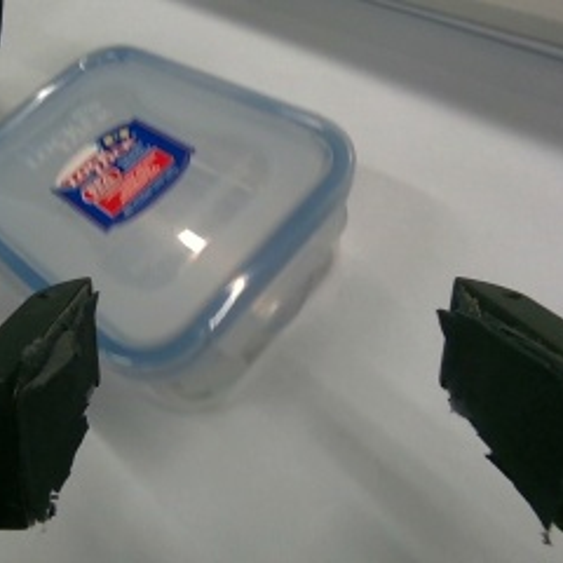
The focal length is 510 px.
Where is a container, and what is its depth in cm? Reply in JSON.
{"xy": [153, 200], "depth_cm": 14.3}
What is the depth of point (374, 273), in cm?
17.5
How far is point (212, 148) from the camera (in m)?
0.149
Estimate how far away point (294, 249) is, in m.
0.133
